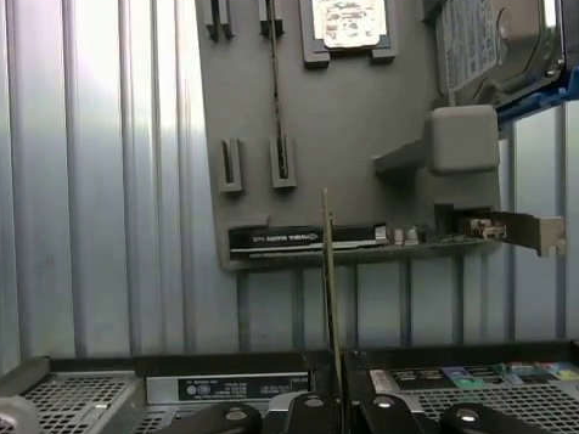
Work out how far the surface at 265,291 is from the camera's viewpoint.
Roughly 35 cm.

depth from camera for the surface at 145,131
Its depth is about 35 cm.

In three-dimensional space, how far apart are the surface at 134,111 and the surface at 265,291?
I get 16 cm.

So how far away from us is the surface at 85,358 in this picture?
35 cm.

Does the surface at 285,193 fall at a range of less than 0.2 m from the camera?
no

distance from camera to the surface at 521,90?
The camera is 23 cm from the surface at 521,90.

